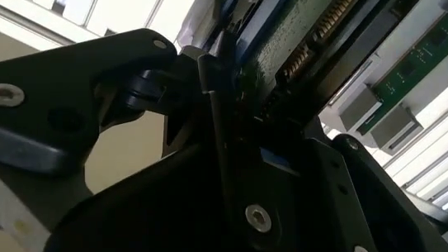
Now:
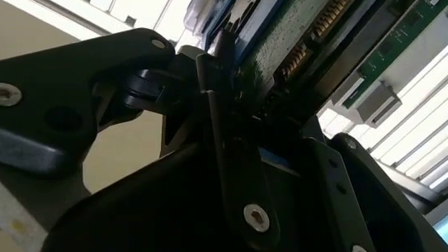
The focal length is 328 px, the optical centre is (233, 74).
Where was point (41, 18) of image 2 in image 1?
[8, 34]
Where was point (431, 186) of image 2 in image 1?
[443, 207]
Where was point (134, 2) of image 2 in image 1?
[116, 15]
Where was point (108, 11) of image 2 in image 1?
[84, 26]
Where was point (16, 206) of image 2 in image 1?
on the gripper
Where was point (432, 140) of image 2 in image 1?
out of view
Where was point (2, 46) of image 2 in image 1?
out of view
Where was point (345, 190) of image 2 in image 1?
on the gripper
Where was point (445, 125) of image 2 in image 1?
out of view
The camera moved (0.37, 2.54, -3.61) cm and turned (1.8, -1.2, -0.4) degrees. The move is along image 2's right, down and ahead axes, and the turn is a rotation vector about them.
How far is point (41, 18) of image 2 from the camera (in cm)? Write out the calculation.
Match in image 1: (8, 34)
Lens distortion: small
Without the rotation = (8, 34) rotated by (-1.8, 1.2, 0.4) degrees = (19, 43)
Disparity in y = 43 − 18 = 25 px
Pixels from centre = 43 − 74 = -31 px
Depth = (focal length × move down − pixels from centre × move ahead) ÷ disparity = (328 × 2.54 − (-31) × (-3.61)) ÷ 25 = (833.12 − 111.91) ÷ 25 = 721.21 ÷ 25 = 28.8 cm
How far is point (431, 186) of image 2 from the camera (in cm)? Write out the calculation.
Match in image 1: (443, 207)
Lens distortion: small
Without the rotation = (443, 207) rotated by (-1.8, 1.2, 0.4) degrees = (455, 223)
Disparity in y = 223 − 186 = 37 px
Pixels from centre = 223 − 74 = 149 px
Depth = (focal length × move down − pixels from centre × move ahead) ÷ disparity = (328 × 2.54 − 149 × (-3.61)) ÷ 37 = (833.12 − (-537.89)) ÷ 37 = 1371.01 ÷ 37 = 37.1 cm
